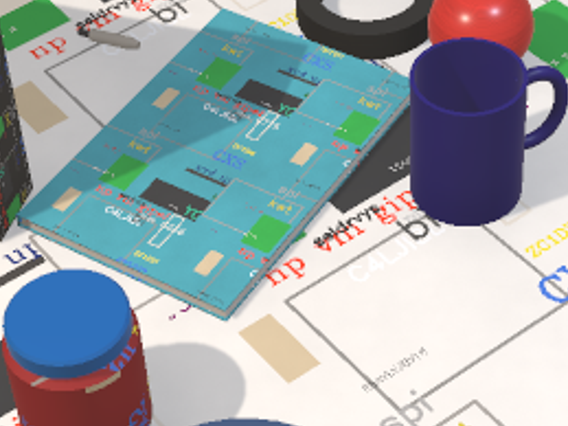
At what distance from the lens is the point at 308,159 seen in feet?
4.12

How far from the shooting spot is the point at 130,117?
1296mm

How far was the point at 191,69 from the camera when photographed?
4.358ft

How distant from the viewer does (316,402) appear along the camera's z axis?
1.12 m

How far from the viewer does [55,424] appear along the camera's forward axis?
106.2 centimetres

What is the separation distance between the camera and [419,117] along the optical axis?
117.3 cm

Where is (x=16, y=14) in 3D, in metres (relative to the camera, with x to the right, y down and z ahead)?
(-0.205, -0.152, 1.400)

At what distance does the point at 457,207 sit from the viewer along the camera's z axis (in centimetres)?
120.9

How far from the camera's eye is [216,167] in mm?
1256

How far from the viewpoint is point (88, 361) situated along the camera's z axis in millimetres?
1029
